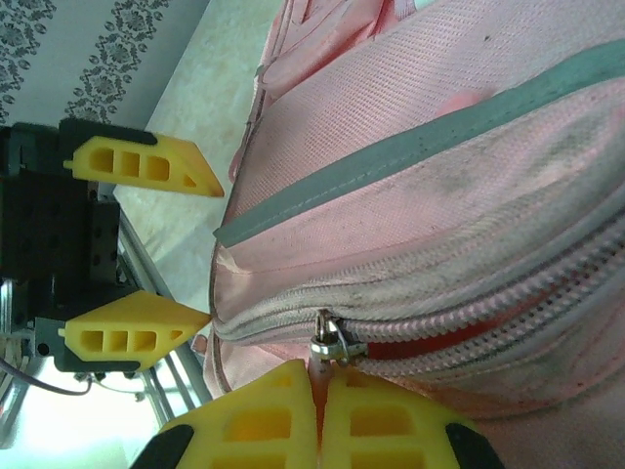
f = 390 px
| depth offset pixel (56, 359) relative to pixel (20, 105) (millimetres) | -419 |
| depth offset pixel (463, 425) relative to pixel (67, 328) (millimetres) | -111 |
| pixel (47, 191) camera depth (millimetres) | 180 |
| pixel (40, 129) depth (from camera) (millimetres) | 164 |
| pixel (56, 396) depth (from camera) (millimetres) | 589 |
